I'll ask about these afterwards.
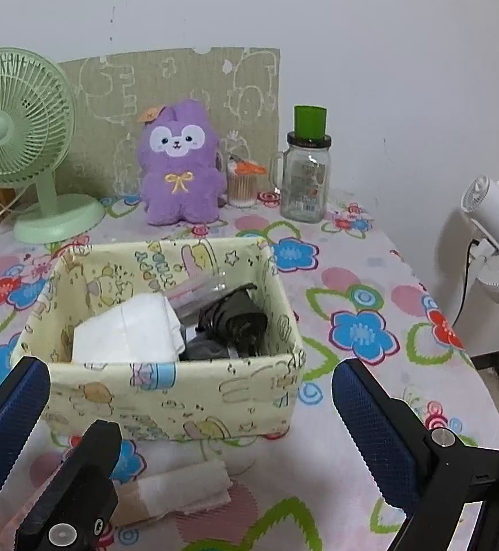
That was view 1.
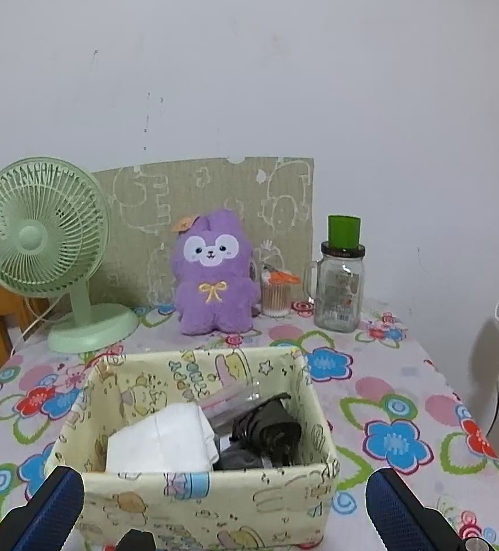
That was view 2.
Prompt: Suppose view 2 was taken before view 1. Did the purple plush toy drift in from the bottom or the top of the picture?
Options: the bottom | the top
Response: the bottom

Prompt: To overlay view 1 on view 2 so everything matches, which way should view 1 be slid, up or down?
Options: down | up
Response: down

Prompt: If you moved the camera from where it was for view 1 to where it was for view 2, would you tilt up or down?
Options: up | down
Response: up

